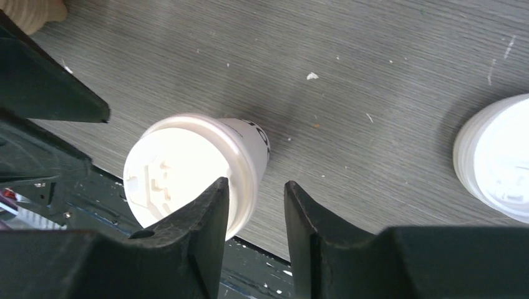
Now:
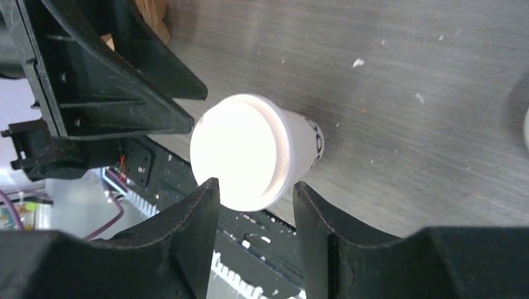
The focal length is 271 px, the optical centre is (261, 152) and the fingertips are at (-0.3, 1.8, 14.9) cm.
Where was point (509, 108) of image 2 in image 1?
[441, 132]
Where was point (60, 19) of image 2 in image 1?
out of view
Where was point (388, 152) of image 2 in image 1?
[339, 167]
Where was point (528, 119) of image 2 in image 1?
[456, 145]
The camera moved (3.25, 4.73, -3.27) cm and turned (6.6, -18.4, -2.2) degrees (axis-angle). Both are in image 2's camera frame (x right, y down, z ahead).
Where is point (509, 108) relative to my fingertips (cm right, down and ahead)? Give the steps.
In image 1: (441, 132)
Lens distortion: small
Without the rotation = (441, 132) rotated by (-6.6, 18.4, 2.2) degrees = (608, 173)
Disparity in x = 608 - 509 = 99 px
Pixels from centre = 608 - 261 = 347 px
Depth = (focal length × move right - pixels from centre × move ahead) / disparity = (271 × 3.25 - 347 × (-3.27)) / 99 = (880.75 - (-1134.69)) / 99 = 2015.44 / 99 = 20.4 cm
Right of the camera ≈ 19.0 cm
Down from the camera ≈ -3.4 cm
Offset = (right, down, depth) - fingertips = (19.0, -3.4, 20.4) - (-0.3, 1.8, 14.9) = (19.3, -5.2, 5.5) cm
Between the fingers? no
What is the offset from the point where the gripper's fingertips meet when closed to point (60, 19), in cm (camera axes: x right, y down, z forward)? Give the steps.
In image 1: out of view, so can't triangulate
Estimated depth ≈ 14.0 cm
Right of the camera ≈ -10.6 cm
Down from the camera ≈ -7.0 cm
Offset = (right, down, depth) - fingertips = (-10.6, -7.0, 14.0) - (-0.3, 1.8, 14.9) = (-10.3, -8.8, -0.9) cm
Between the fingers? no
